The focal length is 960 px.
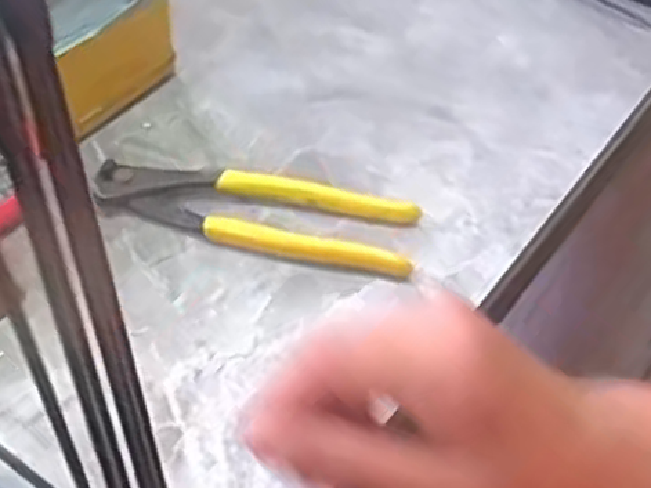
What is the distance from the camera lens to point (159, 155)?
52.6cm

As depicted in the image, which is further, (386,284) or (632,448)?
(386,284)

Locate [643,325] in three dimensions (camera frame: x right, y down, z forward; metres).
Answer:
(0.336, 0.086, 1.024)

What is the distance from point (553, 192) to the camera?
0.53 meters

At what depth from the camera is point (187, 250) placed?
18.99 inches

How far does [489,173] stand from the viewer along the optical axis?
54.2cm

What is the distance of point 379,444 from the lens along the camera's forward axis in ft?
1.03

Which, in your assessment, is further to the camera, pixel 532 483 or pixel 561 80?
pixel 561 80

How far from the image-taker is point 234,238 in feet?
1.58

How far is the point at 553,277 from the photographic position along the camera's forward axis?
1.02 metres

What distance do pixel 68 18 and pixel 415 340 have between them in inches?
13.30

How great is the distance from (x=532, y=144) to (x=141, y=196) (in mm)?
227

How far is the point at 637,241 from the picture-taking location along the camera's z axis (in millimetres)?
974

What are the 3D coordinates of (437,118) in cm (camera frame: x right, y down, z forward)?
(6.6, -7.4, 57.1)

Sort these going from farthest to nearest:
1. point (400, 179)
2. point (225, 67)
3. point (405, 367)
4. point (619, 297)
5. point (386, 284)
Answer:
point (619, 297) > point (225, 67) > point (400, 179) > point (386, 284) > point (405, 367)

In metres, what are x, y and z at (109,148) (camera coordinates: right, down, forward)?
(-0.119, -0.053, 0.528)

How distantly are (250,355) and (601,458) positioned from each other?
17.4 cm

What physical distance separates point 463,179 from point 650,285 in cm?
53.4

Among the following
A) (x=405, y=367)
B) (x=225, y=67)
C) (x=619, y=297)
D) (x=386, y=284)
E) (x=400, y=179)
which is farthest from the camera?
(x=619, y=297)

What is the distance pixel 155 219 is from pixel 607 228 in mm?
610

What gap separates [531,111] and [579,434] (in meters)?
0.30

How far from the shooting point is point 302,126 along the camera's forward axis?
21.98 inches

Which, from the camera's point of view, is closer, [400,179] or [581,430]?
[581,430]
